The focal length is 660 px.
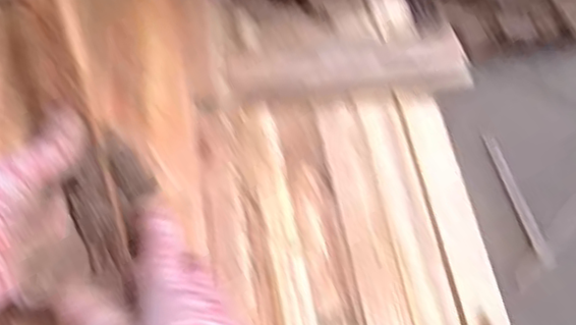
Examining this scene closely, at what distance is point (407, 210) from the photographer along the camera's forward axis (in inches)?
25.29

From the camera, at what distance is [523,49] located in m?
2.452

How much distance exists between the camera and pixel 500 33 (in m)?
2.352

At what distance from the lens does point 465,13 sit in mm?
2226

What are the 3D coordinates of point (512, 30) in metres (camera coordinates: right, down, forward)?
(0.758, -0.446, 2.337)

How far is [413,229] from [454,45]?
18.9cm

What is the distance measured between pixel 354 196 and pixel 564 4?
1.925m

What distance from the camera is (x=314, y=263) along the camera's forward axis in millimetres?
602

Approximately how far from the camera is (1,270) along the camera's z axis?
354mm

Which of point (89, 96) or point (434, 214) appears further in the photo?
point (434, 214)

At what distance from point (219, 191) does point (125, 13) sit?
193 mm

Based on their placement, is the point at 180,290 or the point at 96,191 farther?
the point at 96,191

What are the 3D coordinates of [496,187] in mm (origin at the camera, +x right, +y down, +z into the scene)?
(737, 93, 2409)

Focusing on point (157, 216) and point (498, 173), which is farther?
point (498, 173)

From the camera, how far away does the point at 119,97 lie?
584 millimetres

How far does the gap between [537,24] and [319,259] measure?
6.523 feet

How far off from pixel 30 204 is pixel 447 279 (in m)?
0.387

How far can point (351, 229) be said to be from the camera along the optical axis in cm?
62.6

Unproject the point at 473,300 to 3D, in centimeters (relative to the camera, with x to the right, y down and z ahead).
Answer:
(16.8, 12.5, 60.5)

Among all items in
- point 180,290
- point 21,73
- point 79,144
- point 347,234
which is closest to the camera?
point 180,290

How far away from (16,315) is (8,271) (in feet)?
0.387

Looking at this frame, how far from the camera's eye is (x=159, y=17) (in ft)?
1.968

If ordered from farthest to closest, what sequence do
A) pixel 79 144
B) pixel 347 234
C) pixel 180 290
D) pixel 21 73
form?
pixel 347 234 → pixel 21 73 → pixel 79 144 → pixel 180 290
